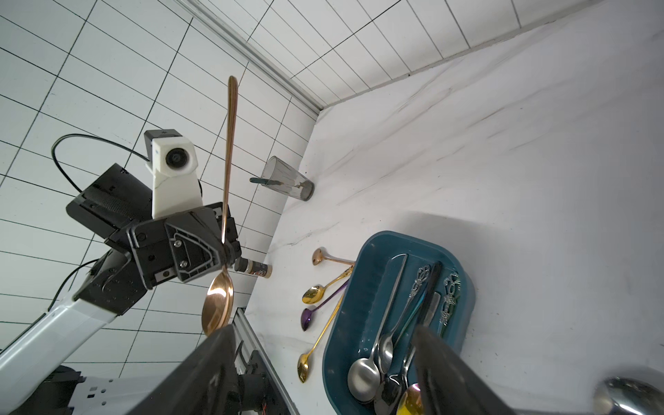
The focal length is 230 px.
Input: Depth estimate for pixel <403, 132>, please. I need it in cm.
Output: 49.0 cm
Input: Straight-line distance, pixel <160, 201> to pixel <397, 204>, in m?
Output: 0.365 m
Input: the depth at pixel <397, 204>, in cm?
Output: 43.7 cm
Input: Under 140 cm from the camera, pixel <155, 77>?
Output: Yes
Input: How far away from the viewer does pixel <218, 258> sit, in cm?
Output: 21.6 cm
